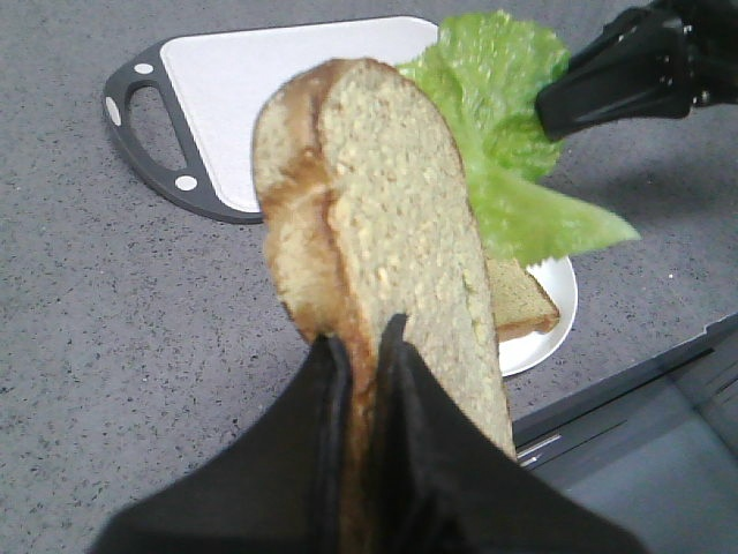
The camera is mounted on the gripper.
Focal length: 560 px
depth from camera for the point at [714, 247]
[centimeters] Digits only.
48.3

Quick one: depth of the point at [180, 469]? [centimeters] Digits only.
30.6

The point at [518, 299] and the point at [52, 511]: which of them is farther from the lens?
point at [518, 299]

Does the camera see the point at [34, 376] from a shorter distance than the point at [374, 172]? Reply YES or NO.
NO.

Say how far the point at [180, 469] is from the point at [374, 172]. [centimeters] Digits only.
24.1

